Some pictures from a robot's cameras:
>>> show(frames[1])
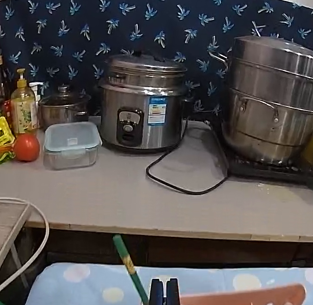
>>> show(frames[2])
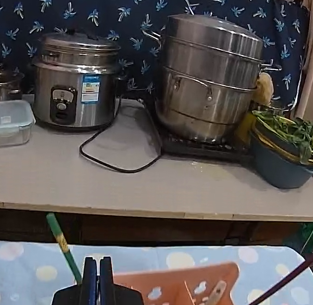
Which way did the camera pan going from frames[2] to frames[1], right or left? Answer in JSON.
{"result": "left"}
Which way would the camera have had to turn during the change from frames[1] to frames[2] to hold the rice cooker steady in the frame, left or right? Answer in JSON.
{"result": "left"}
